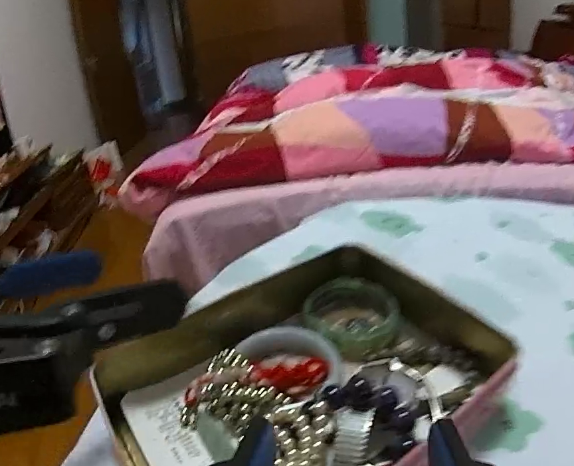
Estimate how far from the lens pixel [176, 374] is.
~24.7 cm
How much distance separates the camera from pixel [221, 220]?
~87.8 cm
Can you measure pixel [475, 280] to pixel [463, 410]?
~17.2 cm
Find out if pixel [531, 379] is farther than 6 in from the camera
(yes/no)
Yes
